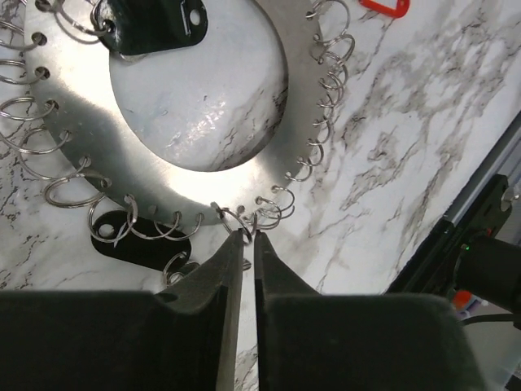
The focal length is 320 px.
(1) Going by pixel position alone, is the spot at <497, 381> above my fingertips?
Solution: no
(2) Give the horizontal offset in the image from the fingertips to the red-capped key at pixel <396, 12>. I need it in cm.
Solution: 9 cm to the right
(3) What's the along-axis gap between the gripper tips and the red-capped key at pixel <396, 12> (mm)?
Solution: 142 mm
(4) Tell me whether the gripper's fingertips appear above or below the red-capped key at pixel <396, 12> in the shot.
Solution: below
